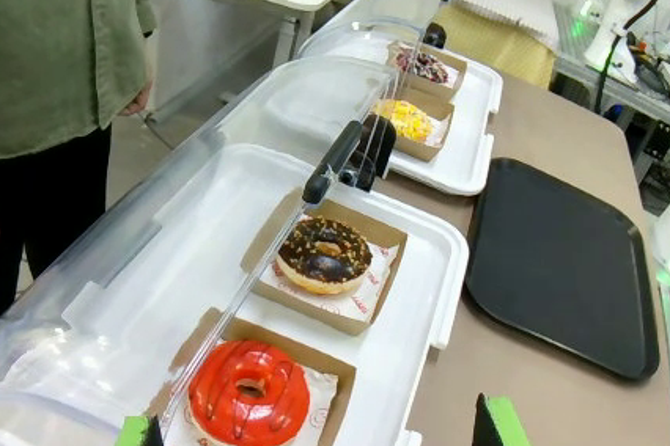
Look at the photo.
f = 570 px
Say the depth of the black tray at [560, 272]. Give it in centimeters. 63.6 cm
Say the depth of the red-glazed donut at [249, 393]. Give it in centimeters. 42.5 cm
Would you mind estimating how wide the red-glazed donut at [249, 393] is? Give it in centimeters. 8.8 cm
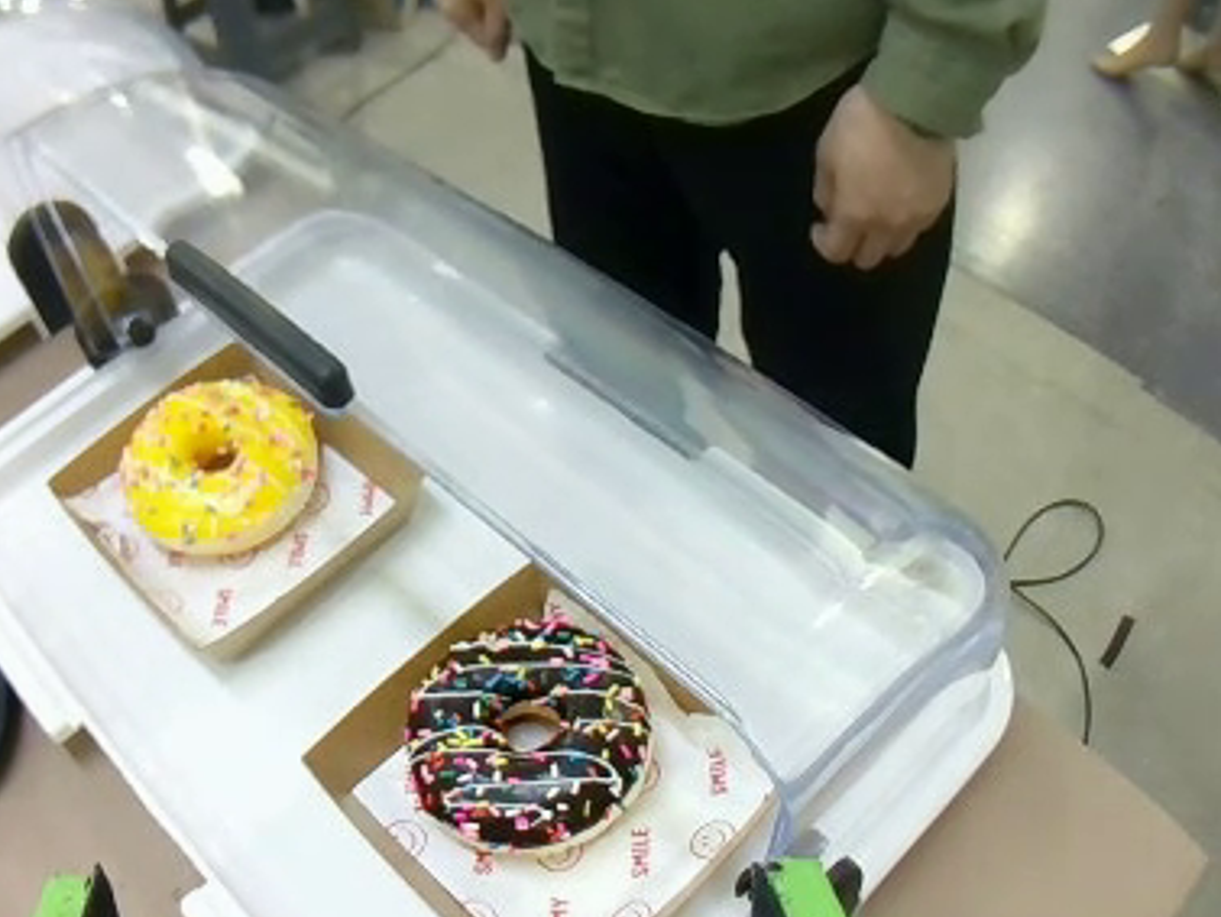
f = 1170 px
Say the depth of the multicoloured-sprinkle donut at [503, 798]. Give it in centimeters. 40.8 cm
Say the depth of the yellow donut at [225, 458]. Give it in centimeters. 53.3 cm
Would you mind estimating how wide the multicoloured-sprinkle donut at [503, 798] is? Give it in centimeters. 8.8 cm
